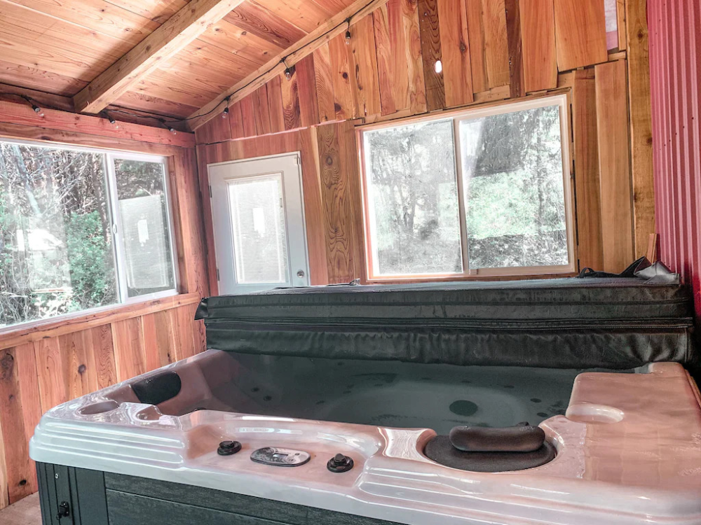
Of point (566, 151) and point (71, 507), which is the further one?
point (566, 151)

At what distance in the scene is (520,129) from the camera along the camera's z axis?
2955mm

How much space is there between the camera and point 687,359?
1.19 m

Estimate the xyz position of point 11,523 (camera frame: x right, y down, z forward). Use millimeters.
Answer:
(-1538, 1188, 2266)

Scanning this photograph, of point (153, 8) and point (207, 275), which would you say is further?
point (207, 275)

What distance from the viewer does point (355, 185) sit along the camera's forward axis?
3416mm

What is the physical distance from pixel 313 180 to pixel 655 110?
211 centimetres

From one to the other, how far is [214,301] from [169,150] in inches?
88.2

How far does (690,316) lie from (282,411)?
1.26 metres

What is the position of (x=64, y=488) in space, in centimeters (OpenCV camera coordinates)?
(-68, 54, 119)

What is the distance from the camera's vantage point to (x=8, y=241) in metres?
2.65

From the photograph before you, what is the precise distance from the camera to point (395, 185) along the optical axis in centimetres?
335

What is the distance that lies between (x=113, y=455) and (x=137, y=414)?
119mm

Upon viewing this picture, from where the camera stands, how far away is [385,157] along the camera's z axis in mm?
3363

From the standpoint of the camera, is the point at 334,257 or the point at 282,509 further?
the point at 334,257

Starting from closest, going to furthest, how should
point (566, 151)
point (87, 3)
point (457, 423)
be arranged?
point (457, 423) → point (87, 3) → point (566, 151)

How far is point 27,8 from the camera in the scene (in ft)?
7.48

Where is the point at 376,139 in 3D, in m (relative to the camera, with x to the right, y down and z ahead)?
(0.17, -0.84, 3.39)

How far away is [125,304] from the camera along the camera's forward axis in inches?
130

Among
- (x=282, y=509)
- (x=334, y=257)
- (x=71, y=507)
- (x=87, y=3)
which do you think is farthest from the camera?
(x=334, y=257)

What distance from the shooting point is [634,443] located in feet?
2.66

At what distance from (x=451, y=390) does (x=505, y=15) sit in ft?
7.71

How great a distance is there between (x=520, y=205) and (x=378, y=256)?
3.25 feet
